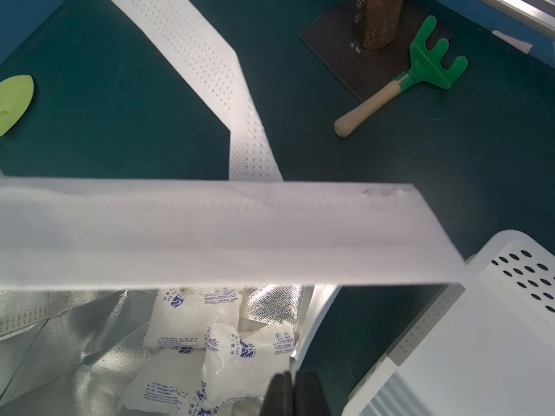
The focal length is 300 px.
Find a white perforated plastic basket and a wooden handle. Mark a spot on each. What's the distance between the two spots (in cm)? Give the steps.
White perforated plastic basket: at (527, 399), depth ~ 28.6 cm
Wooden handle: at (352, 119), depth ~ 35.4 cm
Gap across the image ~ 31.2 cm
Depth gap = 35.4 - 28.6 = 6.8 cm
Straight-line distance = sqrt(gap across the image**2 + depth gap**2) = sqrt(31.2**2 + 6.8**2) = 31.9 cm
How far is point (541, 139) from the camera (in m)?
0.342
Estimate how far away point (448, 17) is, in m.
0.393
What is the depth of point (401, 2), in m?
0.331
